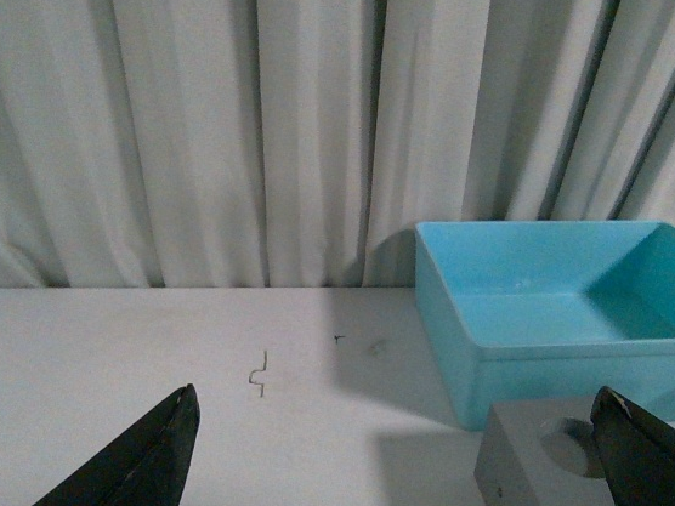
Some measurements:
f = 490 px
From the end effector fingertips to the round-recess cube seen at (537,501) it is 9.1 in.
